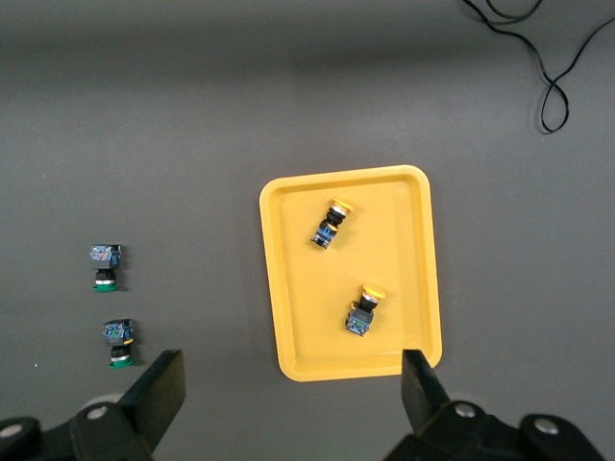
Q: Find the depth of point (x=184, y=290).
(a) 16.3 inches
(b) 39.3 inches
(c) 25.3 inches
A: (c) 25.3 inches
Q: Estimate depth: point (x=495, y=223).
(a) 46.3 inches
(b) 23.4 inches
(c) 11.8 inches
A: (b) 23.4 inches
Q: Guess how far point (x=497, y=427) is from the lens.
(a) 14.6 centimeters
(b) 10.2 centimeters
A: (b) 10.2 centimeters
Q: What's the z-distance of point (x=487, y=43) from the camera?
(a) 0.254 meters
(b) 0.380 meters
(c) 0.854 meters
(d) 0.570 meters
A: (d) 0.570 meters
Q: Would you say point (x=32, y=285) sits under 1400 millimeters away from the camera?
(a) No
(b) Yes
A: (b) Yes
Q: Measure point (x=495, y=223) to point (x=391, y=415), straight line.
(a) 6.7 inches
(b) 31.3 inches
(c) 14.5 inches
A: (c) 14.5 inches
